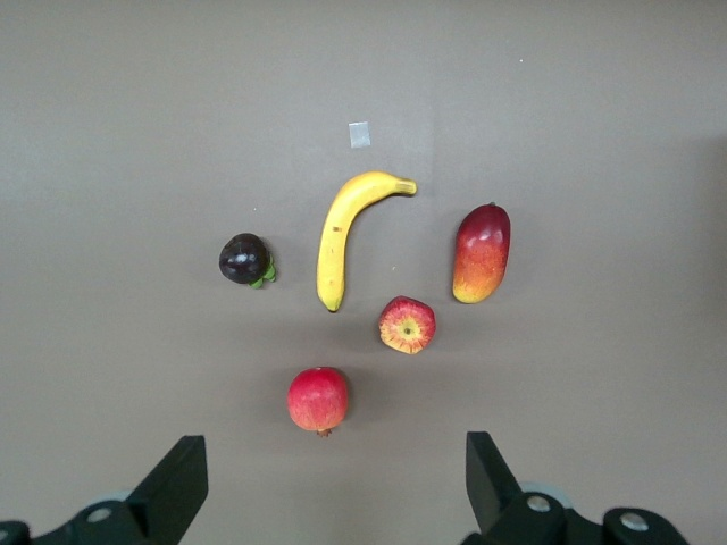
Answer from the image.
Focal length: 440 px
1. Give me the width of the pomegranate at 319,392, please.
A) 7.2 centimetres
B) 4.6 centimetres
A) 7.2 centimetres
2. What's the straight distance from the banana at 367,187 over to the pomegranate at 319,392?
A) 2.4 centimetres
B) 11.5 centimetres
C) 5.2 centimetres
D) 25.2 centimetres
D) 25.2 centimetres
